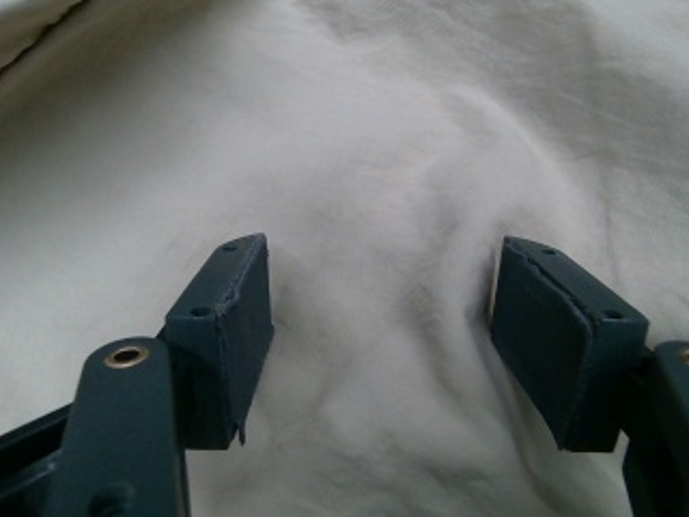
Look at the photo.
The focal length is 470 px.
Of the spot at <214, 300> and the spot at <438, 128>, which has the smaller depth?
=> The spot at <214, 300>.
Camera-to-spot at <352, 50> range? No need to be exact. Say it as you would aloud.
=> One hundred seventy-five millimetres.
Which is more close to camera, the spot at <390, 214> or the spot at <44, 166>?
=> The spot at <390, 214>.
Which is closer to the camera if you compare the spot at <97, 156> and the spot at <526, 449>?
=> The spot at <526, 449>.
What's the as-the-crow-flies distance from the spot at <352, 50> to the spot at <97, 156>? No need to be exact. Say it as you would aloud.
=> One hundred millimetres.
